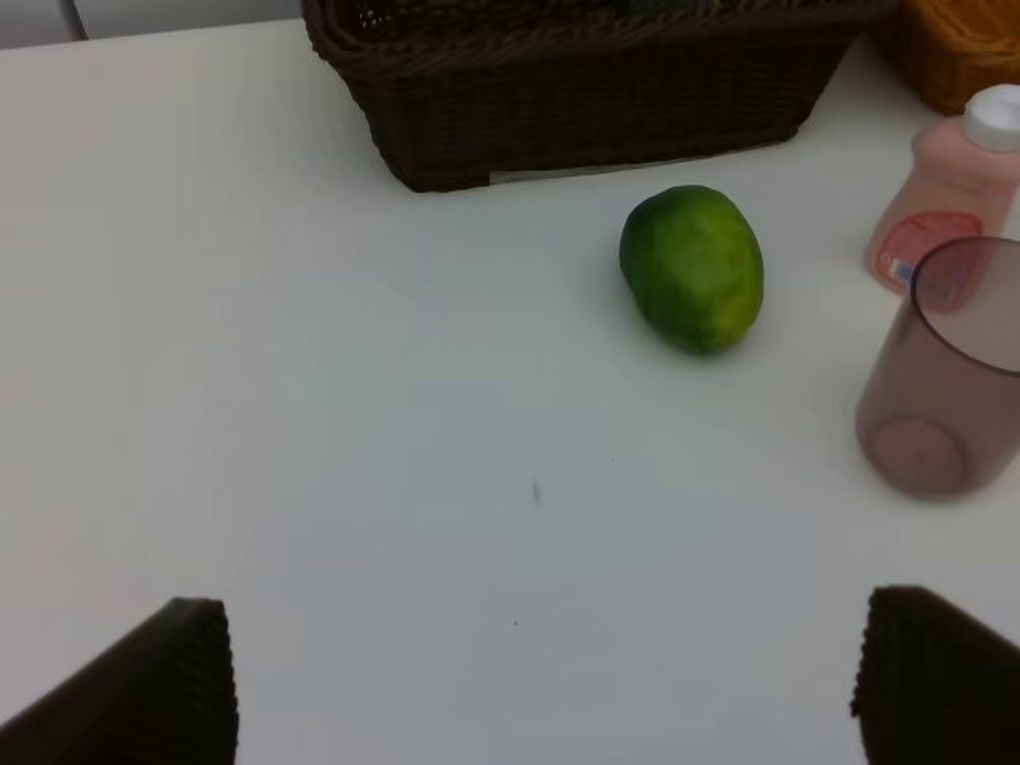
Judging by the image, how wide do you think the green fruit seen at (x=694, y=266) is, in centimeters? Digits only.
6.3

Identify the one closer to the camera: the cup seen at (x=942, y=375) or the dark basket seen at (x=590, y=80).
cup

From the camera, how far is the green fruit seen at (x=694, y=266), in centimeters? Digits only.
43.9

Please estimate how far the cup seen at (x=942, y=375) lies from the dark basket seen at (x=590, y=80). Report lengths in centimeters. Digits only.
22.5

